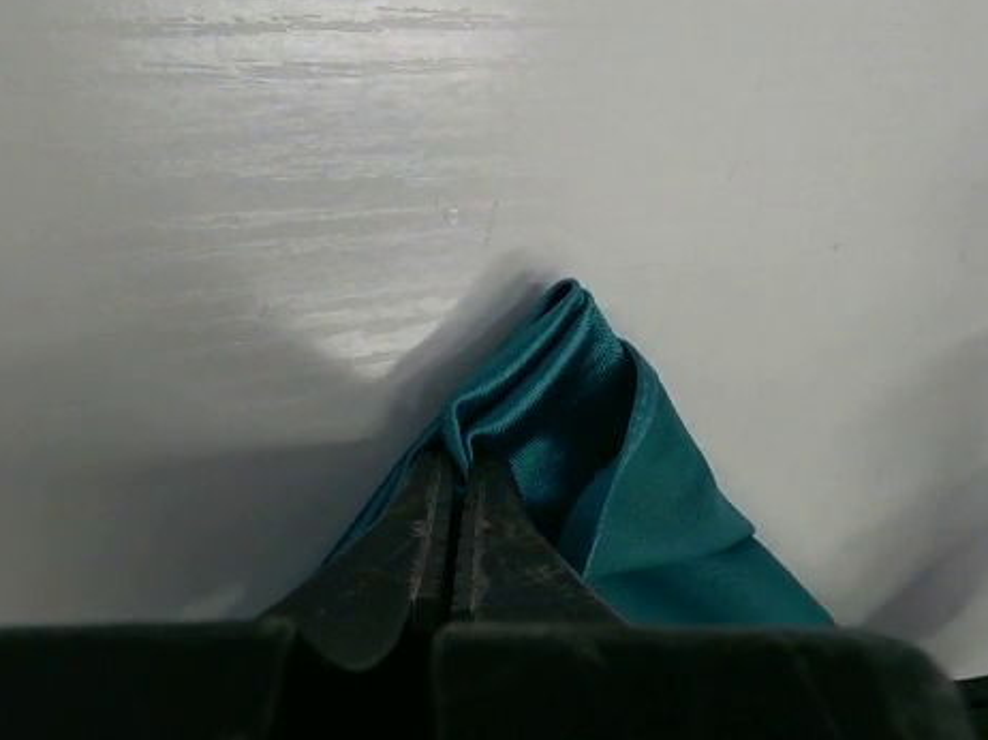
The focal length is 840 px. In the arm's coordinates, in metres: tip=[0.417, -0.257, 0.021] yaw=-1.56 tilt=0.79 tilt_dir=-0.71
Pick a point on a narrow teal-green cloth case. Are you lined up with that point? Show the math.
Narrow teal-green cloth case: at (565, 403)
Going straight down, the gripper lands at: (442, 453)
Gap right in the image ≈ 0.028 m
Gap up in the image ≈ 0.005 m
Image right, in the arm's axes = (cos(yaw), sin(yaw)) = (cos(-1.56), sin(-1.56)) = (0.011, -1.000)
Image up, in the arm's axes = (-sin(yaw), cos(yaw)) = (1.000, 0.011)
Move = gap right * image right + gap up * image up = 0.028 * (0.011, -1.000) + 0.005 * (1.000, 0.011) = (0.005, -0.028) m
Goal = tip + move = (0.417, -0.257) + (0.005, -0.028) = (0.422, -0.285) m
Distance to move = sqrt(0.005^2 + (-0.028)^2) = 0.028 m
Lined up (within 0.02 m)? 0.028 >= 0.02, so no
